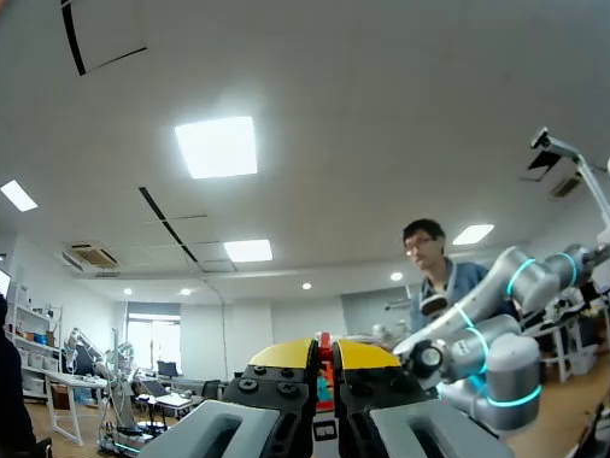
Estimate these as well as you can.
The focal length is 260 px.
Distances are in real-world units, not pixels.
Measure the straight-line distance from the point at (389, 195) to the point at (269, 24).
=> 6.8 ft
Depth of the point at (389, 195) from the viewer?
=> 8.6 ft
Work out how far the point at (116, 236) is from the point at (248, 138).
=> 8.0 ft
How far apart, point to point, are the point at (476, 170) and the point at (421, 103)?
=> 4.1 ft
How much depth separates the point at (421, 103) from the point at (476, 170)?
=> 2.3 ft
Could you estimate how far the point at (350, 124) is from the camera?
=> 5.8 ft
